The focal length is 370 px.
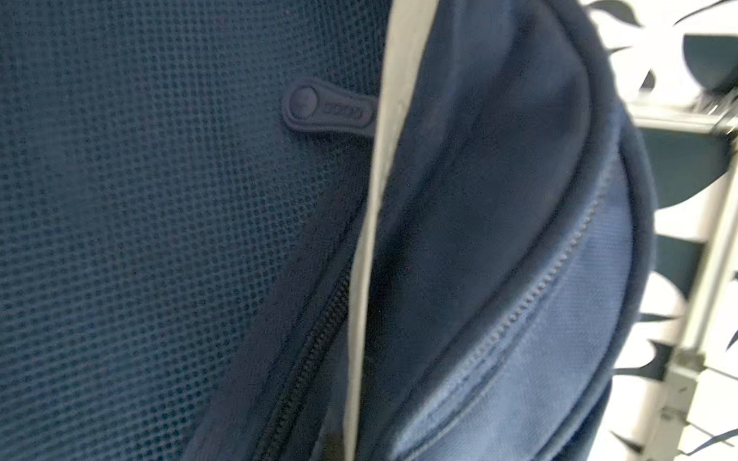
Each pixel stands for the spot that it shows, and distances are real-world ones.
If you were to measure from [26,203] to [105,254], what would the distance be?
0.019 m

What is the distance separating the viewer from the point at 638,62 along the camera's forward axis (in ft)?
1.738

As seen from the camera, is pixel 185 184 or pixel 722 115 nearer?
pixel 185 184

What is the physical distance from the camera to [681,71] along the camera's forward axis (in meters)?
0.521

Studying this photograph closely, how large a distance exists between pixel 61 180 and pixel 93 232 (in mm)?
13

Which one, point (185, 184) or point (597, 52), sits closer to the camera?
point (597, 52)

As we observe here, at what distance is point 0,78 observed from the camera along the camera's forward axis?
0.270ft

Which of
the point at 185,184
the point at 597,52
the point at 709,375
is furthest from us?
the point at 709,375

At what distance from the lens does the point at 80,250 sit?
0.269 ft

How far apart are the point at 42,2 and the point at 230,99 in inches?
1.87

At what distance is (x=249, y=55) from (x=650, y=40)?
0.570m

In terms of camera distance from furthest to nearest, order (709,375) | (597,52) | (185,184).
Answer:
1. (709,375)
2. (185,184)
3. (597,52)

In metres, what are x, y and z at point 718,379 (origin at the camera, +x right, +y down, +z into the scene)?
(0.487, 0.197, 0.521)

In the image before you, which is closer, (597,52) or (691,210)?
(597,52)

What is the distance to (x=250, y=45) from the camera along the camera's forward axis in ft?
0.320

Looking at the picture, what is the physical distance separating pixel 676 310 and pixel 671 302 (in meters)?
0.012

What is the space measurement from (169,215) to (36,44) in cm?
4.8

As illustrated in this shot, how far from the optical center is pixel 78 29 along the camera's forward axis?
0.088 m

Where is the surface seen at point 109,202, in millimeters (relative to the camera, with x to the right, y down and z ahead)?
(-62, -6, 85)

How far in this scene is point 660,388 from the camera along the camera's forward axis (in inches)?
21.58

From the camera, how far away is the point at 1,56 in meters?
0.083

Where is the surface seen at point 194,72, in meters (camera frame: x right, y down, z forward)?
(-0.044, -0.037, 0.093)

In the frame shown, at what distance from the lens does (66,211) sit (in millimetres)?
82
